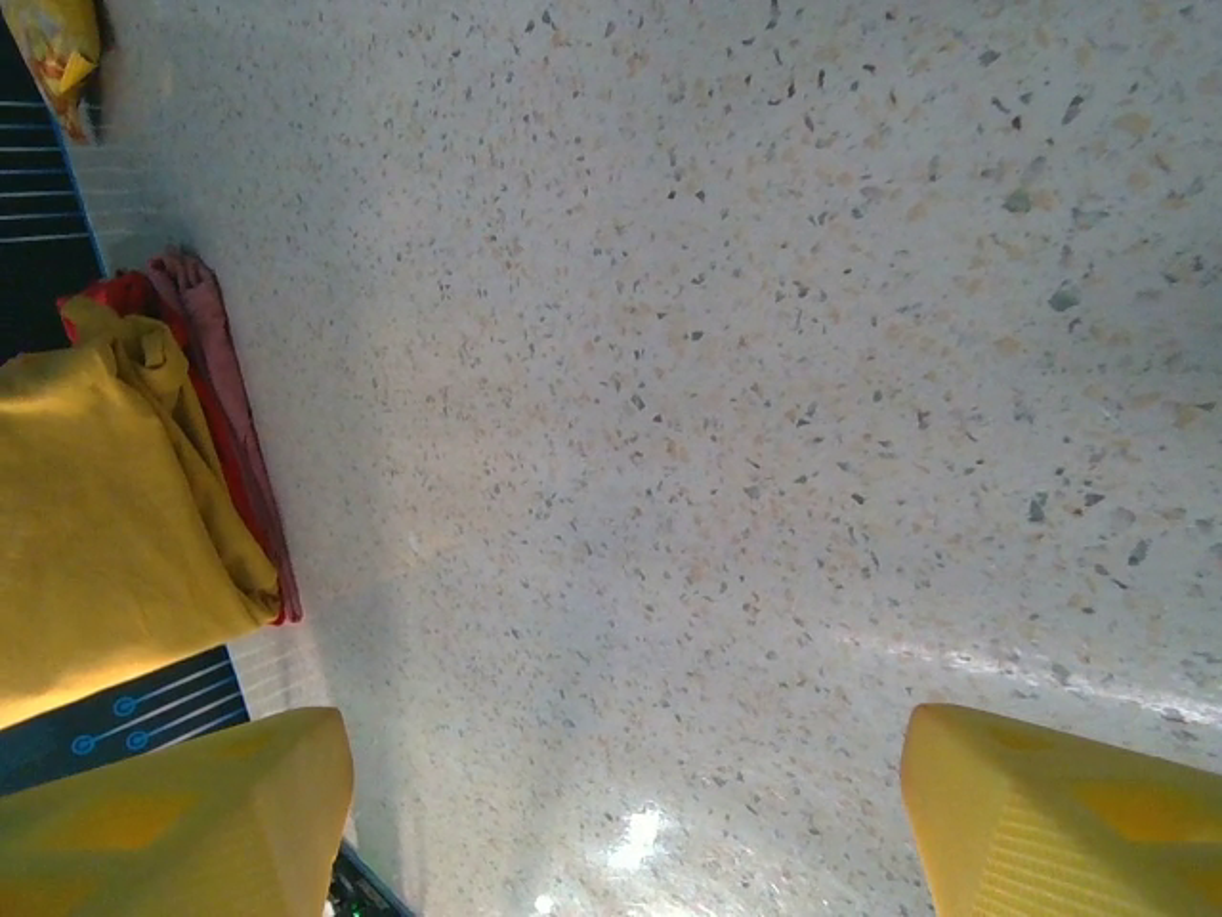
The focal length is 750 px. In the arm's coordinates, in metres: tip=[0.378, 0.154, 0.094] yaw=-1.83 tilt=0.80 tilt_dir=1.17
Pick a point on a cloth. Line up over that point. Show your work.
Cloth: at (134, 568)
Spot straight below the gripper: (925, 536)
Gap right in the image ≈ -0.402 m
Gap up in the image ≈ -0.130 m
Image right, in the arm's axes = (cos(yaw), sin(yaw)) = (cos(-1.83), sin(-1.83)) = (-0.256, -0.967)
Image up, in the arm's axes = (-sin(yaw), cos(yaw)) = (0.967, -0.256)
Move = gap right · image right + gap up · image up = -0.402 · (-0.256, -0.967) + (-0.130) · (0.967, -0.256) = (-0.023, 0.422) m
New position = tip + move = (0.378, 0.154) + (-0.023, 0.422) = (0.355, 0.576) m
Length of the move = √((-0.023)² + 0.422²) = 0.423 m
Lined up already (within 0.02 m)? 0.423 ≥ 0.02, so no
